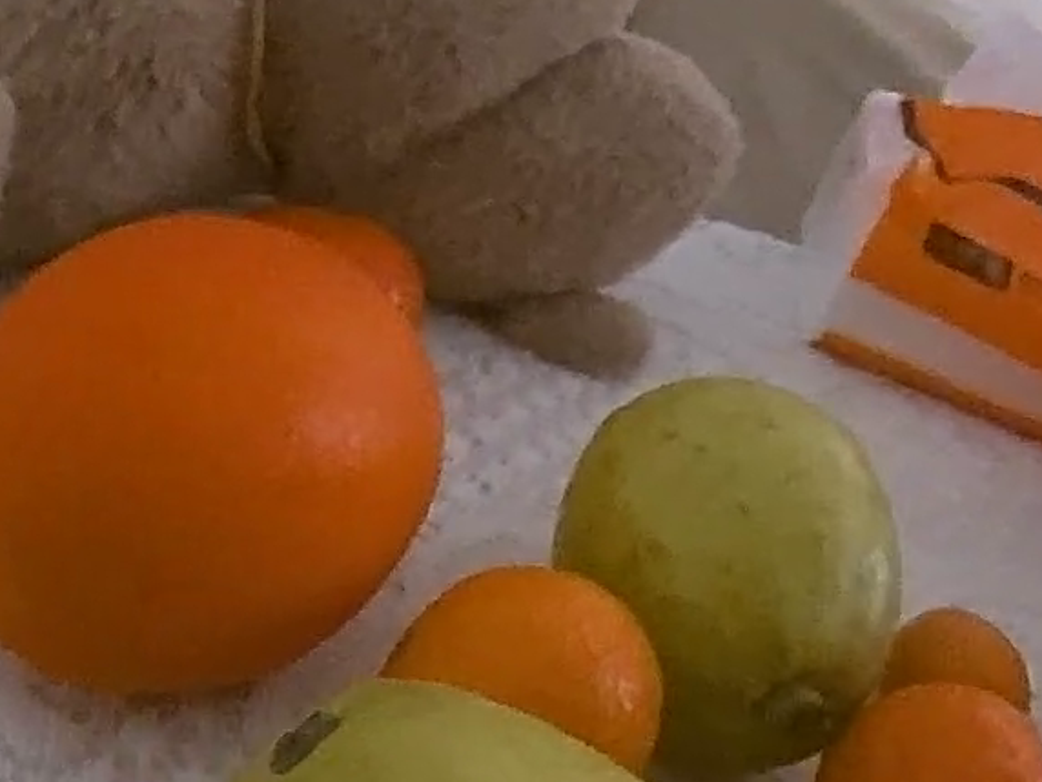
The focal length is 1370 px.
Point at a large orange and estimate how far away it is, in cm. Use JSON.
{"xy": [183, 449], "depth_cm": 17.5}
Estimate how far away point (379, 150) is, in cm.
28.8
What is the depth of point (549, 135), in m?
0.289
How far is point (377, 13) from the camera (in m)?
0.262
